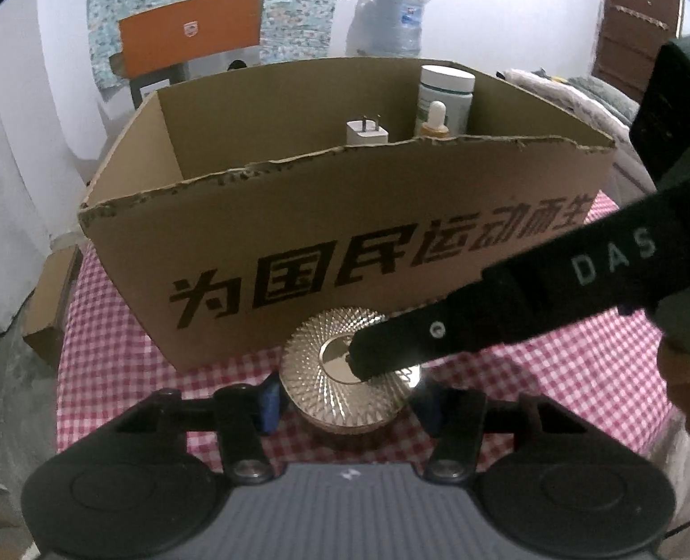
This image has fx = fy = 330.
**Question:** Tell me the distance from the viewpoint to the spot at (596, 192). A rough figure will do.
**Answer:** Somewhere near 20 centimetres.

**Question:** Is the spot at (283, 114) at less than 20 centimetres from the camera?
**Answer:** no

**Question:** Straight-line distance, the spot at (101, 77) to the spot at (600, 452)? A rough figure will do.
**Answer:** My estimate is 194 centimetres.

